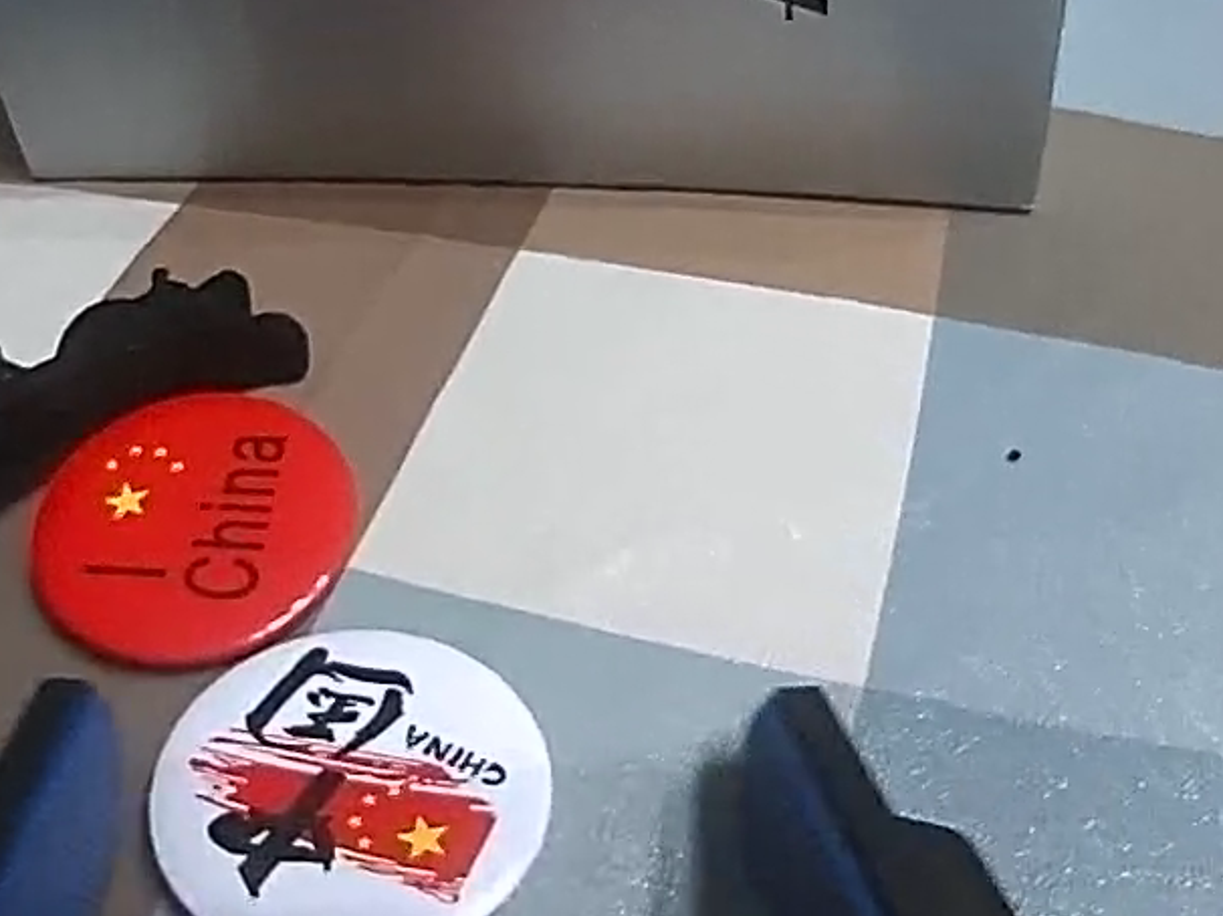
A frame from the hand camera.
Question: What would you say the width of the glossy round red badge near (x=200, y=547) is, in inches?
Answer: Roughly 1.7 in.

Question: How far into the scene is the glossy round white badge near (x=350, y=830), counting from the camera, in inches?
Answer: It's roughly 4.7 in from the lens.

